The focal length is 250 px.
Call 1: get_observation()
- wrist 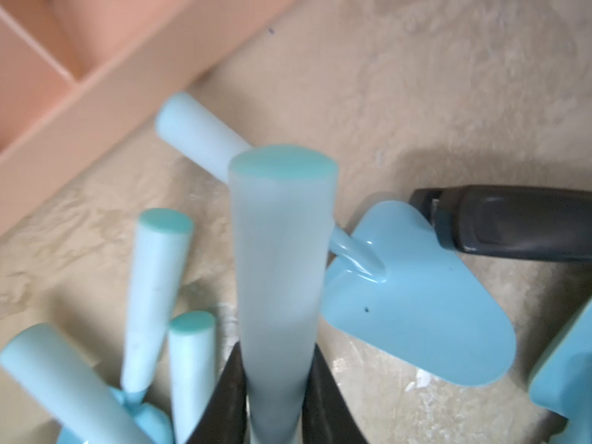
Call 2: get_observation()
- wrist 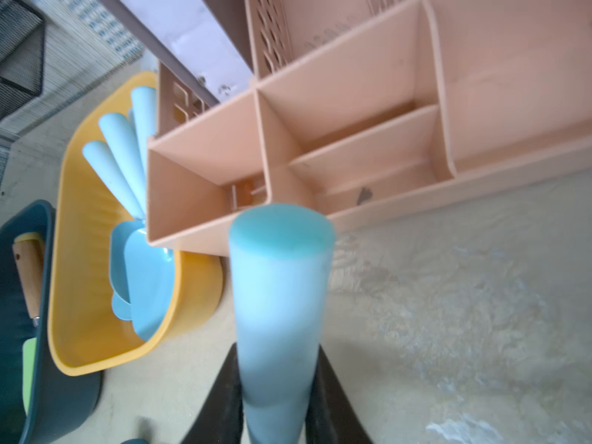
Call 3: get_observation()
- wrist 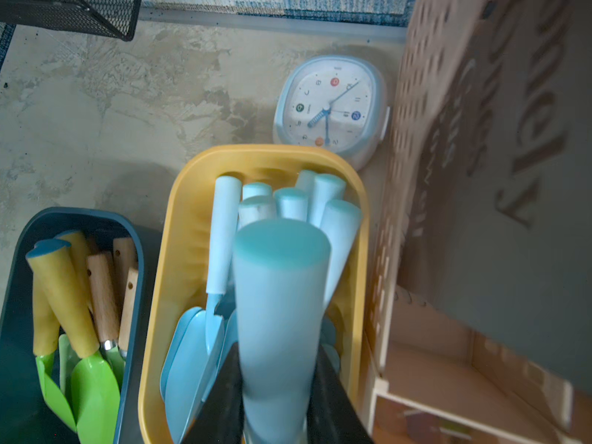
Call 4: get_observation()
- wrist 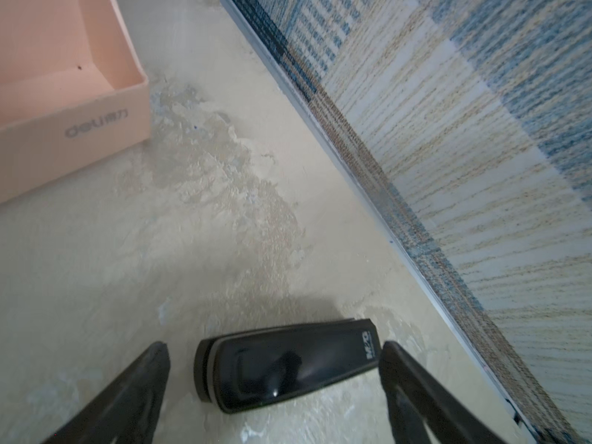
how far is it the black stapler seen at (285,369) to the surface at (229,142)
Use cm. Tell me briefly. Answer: Straight line: 15.6 centimeters.
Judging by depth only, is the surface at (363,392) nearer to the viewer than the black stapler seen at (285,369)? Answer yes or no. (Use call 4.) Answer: no
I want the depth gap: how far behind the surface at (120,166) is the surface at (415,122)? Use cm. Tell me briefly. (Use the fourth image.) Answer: 8.6 centimeters.
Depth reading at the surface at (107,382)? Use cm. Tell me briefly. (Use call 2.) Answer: 25.5 centimeters or so.
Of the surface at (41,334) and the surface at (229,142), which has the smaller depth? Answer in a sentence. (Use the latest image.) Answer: I'd say the surface at (41,334).
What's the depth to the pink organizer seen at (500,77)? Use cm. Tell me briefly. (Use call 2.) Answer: Roughly 14.7 centimeters from the viewpoint.
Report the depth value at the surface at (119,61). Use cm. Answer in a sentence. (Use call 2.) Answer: I'd estimate 41.2 centimeters.
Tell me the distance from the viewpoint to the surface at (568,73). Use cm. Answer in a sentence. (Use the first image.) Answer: I'd estimate 14.4 centimeters.
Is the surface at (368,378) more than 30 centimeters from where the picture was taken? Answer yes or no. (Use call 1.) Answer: no
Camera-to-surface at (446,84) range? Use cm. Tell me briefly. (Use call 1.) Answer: Maybe 14.6 centimeters.
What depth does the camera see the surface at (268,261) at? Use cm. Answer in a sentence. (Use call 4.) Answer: The surface at (268,261) sits about 17.6 centimeters away.
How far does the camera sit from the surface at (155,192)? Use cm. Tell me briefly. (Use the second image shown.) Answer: Close to 15.4 centimeters.
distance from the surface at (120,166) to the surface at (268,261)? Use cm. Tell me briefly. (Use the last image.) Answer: ~11.3 centimeters
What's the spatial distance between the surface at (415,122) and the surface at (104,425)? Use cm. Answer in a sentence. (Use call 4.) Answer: They're about 27.0 centimeters apart.
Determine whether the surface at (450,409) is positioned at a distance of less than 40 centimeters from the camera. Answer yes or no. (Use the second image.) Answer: yes
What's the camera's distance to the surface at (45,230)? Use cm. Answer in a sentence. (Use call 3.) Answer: The surface at (45,230) sits about 24.9 centimeters away.
